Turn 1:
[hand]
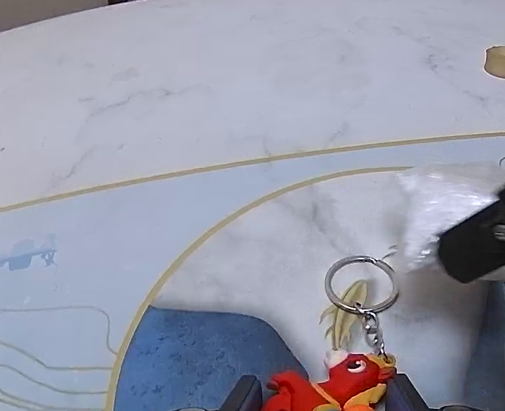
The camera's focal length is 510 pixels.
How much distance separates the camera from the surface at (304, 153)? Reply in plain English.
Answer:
Close to 0.271 m.
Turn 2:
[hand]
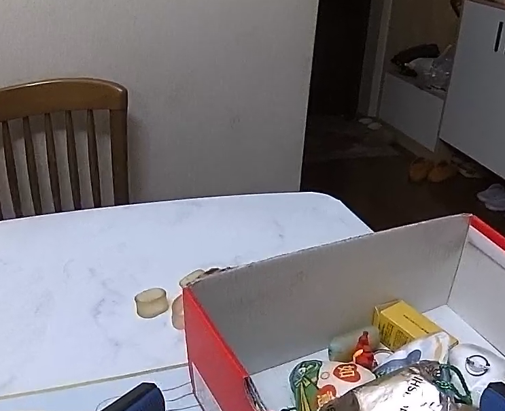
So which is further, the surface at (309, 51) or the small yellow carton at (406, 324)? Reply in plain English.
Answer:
The surface at (309, 51) is deeper.
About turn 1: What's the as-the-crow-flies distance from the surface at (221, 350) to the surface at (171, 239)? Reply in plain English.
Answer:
Roughly 0.065 m in a straight line.
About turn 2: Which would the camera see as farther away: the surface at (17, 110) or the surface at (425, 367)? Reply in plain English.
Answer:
It would be the surface at (17, 110).
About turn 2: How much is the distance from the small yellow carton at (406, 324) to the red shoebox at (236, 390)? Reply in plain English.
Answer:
Around 0.203 m.
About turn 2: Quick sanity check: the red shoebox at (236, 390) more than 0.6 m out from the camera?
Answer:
No
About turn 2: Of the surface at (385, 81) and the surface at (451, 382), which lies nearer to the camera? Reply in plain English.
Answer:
The nearer one is the surface at (451, 382).
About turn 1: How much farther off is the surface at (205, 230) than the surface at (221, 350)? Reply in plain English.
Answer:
Something like 0.049 m.
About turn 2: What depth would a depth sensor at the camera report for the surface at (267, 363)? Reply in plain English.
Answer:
Somewhere near 0.411 m.
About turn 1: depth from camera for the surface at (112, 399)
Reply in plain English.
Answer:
The camera is 0.171 m from the surface at (112, 399).
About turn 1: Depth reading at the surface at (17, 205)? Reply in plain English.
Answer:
I'd say 0.260 m.
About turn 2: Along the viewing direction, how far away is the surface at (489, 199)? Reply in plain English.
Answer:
Approximately 2.347 m.
